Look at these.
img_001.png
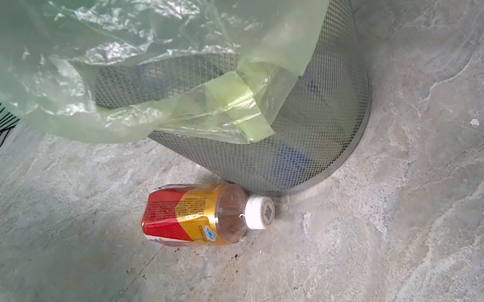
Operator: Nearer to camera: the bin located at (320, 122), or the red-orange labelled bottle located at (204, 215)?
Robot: the bin
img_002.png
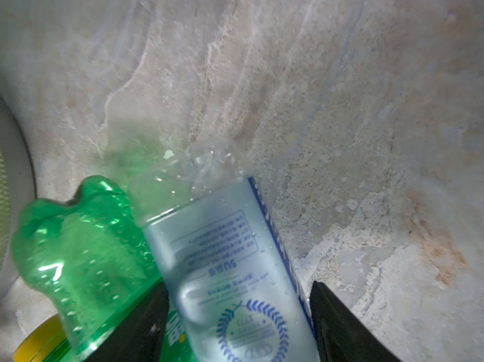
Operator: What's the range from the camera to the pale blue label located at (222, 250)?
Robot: It's about 84mm away.
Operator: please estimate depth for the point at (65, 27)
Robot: Depth: 143mm.
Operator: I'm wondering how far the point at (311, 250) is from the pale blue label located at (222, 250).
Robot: It comes to 72mm.
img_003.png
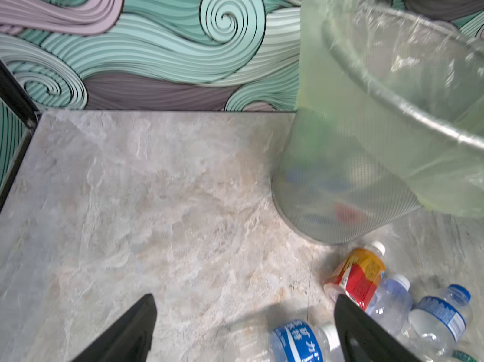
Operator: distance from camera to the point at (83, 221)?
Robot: I'd say 344mm.
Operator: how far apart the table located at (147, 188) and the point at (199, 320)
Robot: Approximately 235mm.
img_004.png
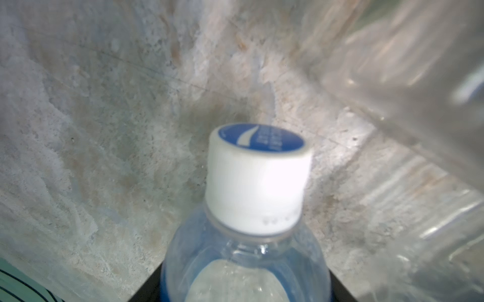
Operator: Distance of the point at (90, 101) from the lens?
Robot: 92mm from the camera.
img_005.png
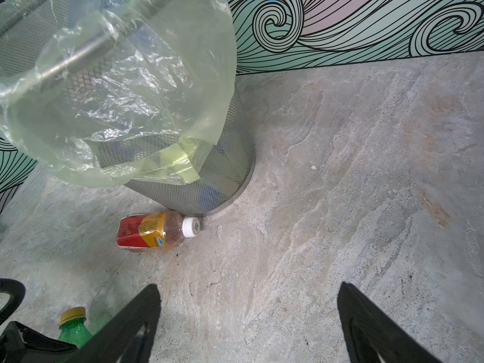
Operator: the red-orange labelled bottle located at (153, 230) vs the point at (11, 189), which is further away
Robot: The point at (11, 189) is further away.
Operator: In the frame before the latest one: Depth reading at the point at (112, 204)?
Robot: Around 125mm.
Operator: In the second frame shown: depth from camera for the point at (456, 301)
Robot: Depth: 124mm.
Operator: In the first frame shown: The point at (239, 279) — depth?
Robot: It's roughly 343mm from the lens.
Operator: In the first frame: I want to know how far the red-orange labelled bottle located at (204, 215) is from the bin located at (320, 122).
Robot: It comes to 139mm.
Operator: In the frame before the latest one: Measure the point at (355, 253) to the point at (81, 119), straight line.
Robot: Around 174mm.
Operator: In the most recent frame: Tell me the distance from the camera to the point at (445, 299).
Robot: It's roughly 239mm from the lens.
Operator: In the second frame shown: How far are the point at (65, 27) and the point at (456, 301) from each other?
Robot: I get 307mm.
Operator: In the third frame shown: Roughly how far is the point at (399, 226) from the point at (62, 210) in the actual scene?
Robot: approx 660mm
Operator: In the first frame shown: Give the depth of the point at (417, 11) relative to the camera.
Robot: Depth: 374mm.
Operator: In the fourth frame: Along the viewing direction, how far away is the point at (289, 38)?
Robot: About 62mm from the camera.
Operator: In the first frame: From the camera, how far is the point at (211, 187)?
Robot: I'd estimate 348mm.
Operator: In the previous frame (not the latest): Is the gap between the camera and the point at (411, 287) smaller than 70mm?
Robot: no
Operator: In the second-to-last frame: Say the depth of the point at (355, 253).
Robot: 96mm from the camera.
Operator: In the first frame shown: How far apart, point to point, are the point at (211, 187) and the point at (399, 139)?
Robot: Just about 201mm.
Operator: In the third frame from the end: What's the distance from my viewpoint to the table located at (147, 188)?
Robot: Close to 393mm.
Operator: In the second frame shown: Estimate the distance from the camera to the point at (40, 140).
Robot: Its depth is about 151mm.
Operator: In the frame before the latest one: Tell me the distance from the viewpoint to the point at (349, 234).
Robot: The depth is 92mm.
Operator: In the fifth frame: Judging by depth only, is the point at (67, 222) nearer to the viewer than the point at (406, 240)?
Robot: no
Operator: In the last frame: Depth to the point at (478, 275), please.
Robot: The point at (478, 275) sits about 240mm away.
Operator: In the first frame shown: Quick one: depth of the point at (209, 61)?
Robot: Estimated at 158mm.
